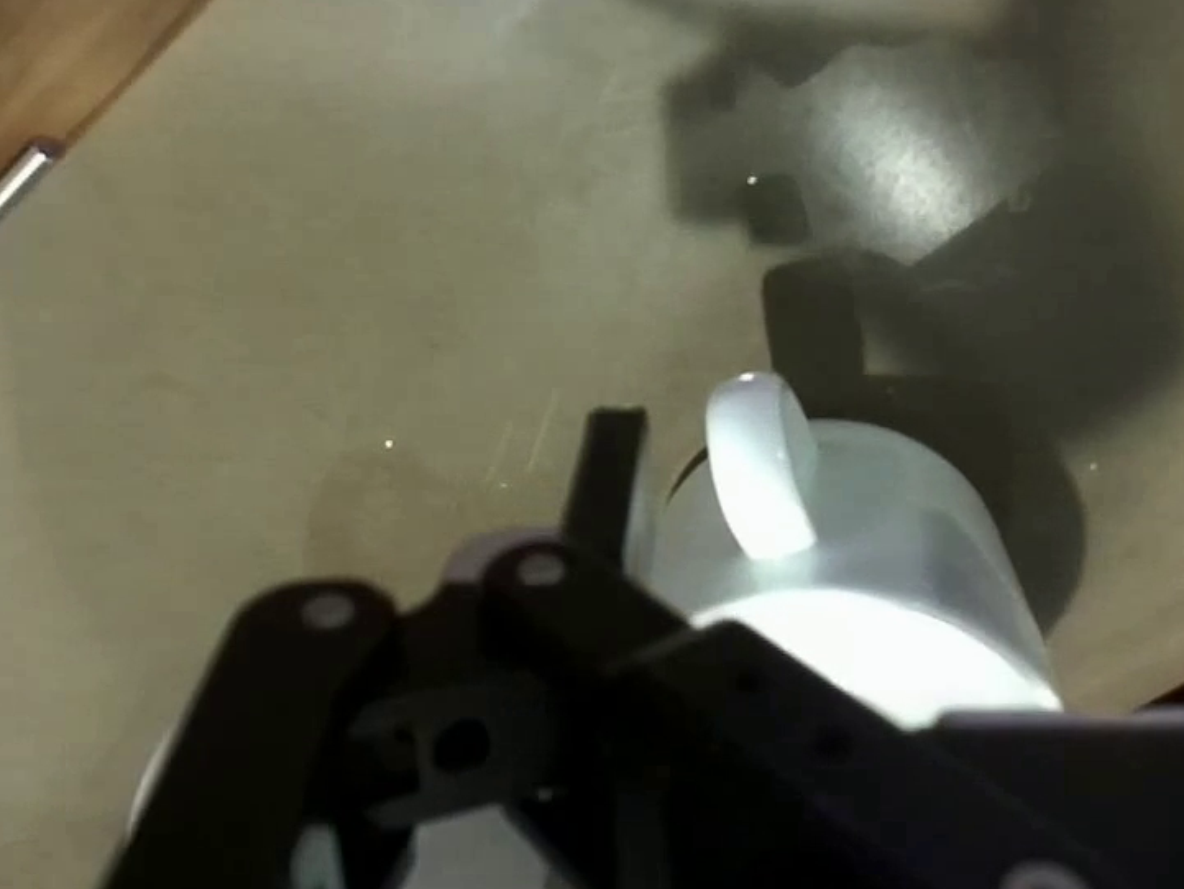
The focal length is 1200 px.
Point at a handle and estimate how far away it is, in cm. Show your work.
Pixel: (759, 439)
Edges: (740, 377), (789, 554)
Apparent size = sqrt((789 - 740)**2 + (554 - 377)**2) = 184 px
Actual size ~ 3.0 cm
Distance = focal length * actual size / apparent size = 1200 * 3.0 / 184 = 19.6 cm
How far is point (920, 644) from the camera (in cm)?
20.1
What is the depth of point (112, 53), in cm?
119.4
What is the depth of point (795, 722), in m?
0.086
